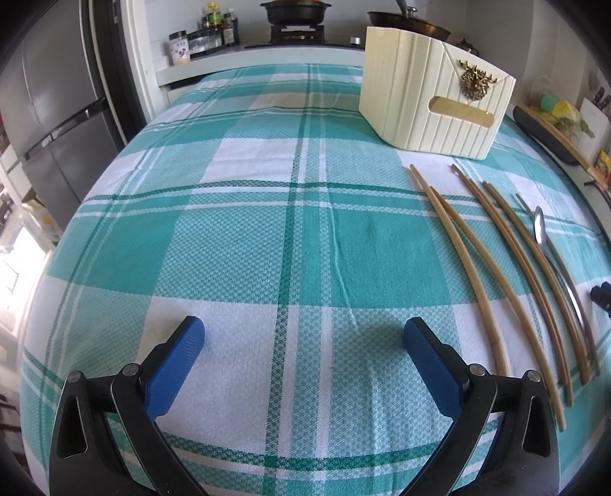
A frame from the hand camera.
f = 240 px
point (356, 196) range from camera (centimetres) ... 16.6
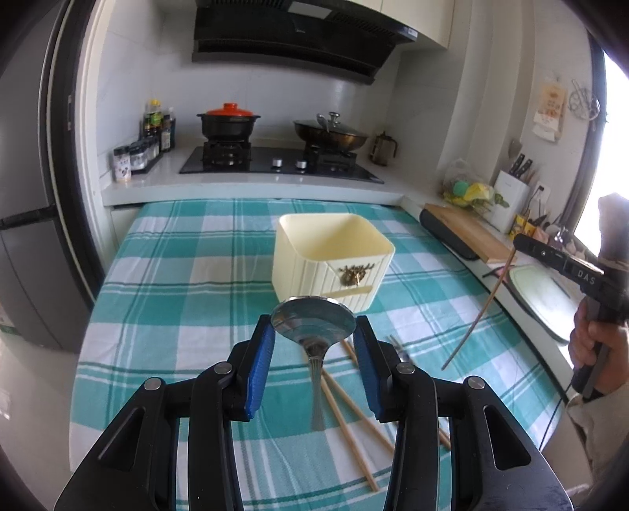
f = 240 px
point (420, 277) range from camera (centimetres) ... 52.9
